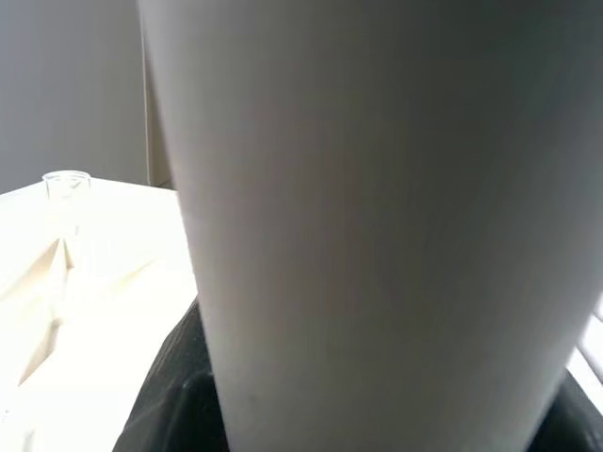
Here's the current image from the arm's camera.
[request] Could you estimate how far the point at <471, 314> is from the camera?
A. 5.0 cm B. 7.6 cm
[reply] A
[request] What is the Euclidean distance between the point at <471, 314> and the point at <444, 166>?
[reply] 2.1 cm
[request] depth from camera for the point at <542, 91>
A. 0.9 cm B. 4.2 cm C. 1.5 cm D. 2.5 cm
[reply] B
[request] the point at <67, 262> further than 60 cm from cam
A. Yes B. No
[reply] B
